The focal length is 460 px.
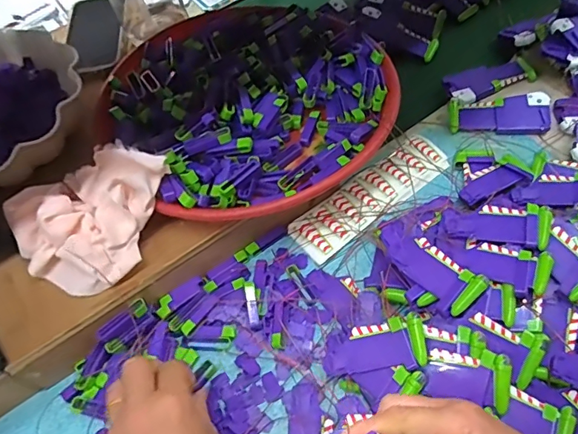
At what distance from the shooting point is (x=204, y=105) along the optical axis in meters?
0.48

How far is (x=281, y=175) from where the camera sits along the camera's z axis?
452mm

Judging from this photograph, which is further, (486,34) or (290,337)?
(486,34)

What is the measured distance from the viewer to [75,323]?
1.382 feet

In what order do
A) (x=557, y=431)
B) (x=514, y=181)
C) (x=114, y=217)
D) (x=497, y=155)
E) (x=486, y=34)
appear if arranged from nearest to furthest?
(x=557, y=431), (x=114, y=217), (x=514, y=181), (x=497, y=155), (x=486, y=34)

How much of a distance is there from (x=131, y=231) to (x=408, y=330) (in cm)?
25.4

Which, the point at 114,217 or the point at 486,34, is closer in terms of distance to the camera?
the point at 114,217

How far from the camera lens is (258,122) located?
0.47 m

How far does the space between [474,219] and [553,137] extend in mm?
205

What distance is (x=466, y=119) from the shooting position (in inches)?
21.44

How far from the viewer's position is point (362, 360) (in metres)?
0.39

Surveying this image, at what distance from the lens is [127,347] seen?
0.44m

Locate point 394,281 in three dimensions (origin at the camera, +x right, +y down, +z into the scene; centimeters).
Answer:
(10.0, 6.0, 42.1)

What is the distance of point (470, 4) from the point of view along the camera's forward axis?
0.69 m

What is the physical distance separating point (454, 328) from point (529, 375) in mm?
71

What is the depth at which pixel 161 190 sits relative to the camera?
43.5 centimetres

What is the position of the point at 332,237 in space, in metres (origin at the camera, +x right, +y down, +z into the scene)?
(0.047, 0.022, 0.483)

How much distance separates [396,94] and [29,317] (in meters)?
0.40

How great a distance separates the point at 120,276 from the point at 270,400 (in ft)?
0.56

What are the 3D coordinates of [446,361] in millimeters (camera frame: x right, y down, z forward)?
(129, 118, 360)

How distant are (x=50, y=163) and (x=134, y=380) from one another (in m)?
0.28

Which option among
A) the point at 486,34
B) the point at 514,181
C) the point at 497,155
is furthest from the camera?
the point at 486,34

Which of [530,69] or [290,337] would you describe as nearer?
[290,337]
